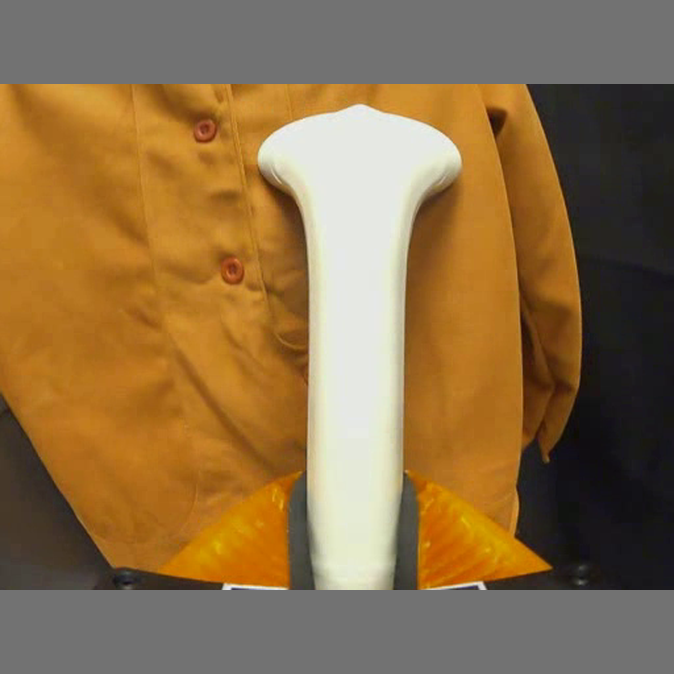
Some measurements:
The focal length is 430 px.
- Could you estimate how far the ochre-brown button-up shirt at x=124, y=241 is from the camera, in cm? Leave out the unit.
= 24.3
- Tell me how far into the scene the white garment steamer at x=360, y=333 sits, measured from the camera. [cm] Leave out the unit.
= 12.9
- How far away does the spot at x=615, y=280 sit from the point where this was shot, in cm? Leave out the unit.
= 58.2
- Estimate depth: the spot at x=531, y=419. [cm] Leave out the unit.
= 37.6
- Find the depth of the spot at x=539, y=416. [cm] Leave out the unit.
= 37.3
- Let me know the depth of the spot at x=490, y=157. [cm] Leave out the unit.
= 24.0
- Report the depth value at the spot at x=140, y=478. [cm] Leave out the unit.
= 26.6
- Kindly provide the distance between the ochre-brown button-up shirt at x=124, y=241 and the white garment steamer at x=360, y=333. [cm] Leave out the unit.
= 19.3
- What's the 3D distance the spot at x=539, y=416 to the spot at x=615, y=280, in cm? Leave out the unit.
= 37.7
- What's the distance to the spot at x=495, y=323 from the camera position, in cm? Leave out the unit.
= 27.1
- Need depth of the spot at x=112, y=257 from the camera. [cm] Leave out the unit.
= 24.5
